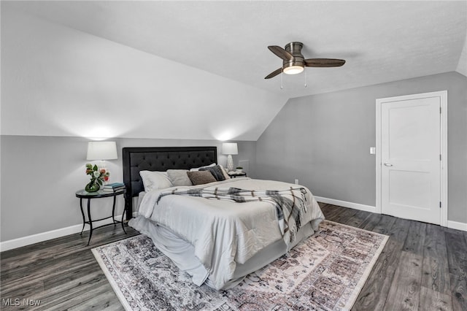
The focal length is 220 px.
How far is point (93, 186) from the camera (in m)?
2.996
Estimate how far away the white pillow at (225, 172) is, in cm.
406.4
